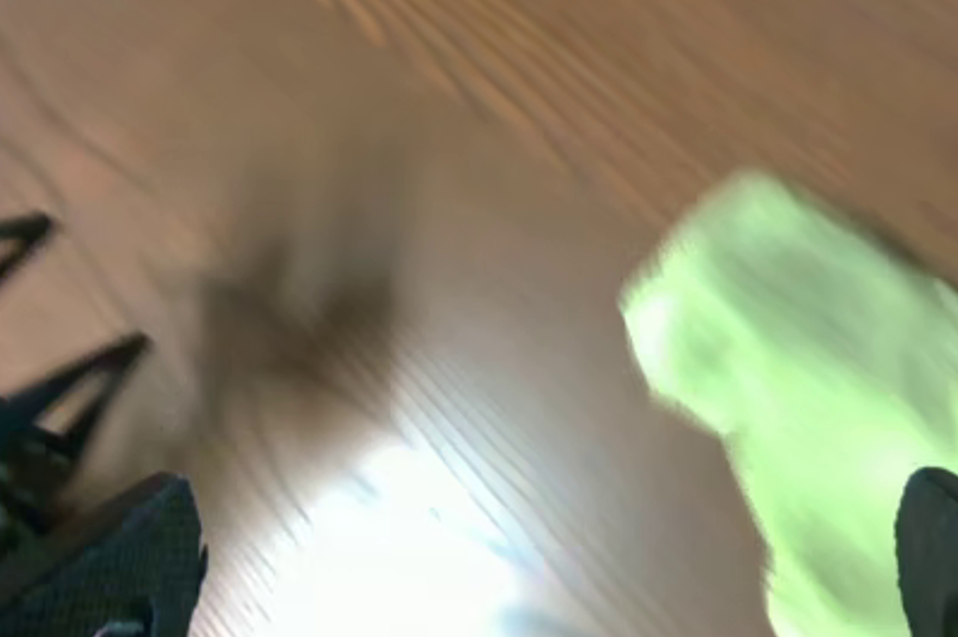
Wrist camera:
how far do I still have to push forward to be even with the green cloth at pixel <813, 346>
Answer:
27.1 centimetres.
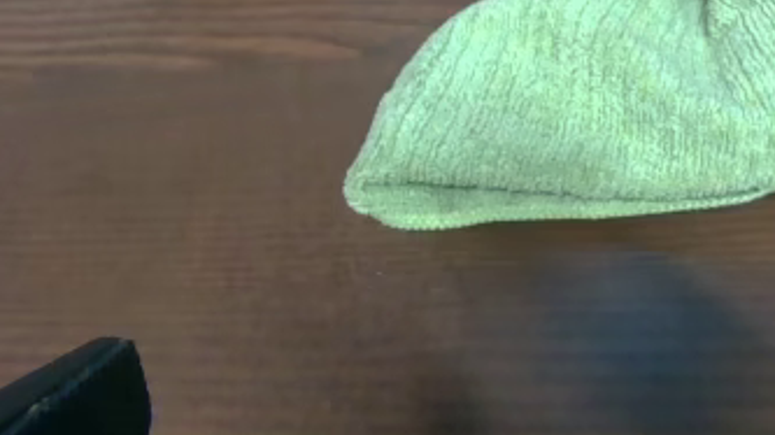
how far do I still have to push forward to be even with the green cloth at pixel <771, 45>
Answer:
17.5 centimetres.
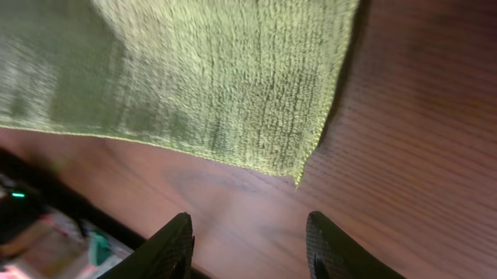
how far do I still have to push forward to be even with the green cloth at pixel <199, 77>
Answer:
8.7 centimetres.
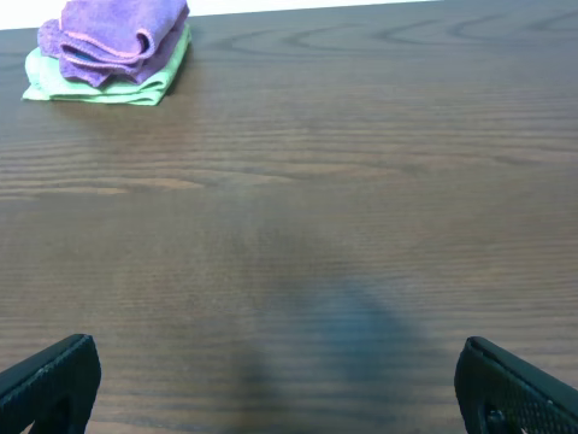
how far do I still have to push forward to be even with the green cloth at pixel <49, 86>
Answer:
34.7 centimetres.
